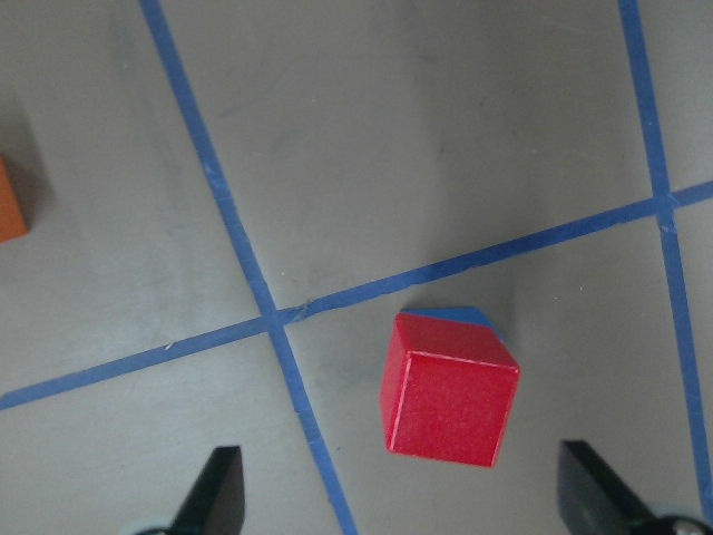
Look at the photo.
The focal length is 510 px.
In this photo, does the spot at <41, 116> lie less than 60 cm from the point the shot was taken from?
Yep
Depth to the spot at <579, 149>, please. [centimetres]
28.6 cm
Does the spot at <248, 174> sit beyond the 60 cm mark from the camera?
Nope
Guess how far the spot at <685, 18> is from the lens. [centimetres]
27.0 cm
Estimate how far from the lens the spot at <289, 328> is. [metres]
0.308 m
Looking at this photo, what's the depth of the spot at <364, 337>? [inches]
12.2 in
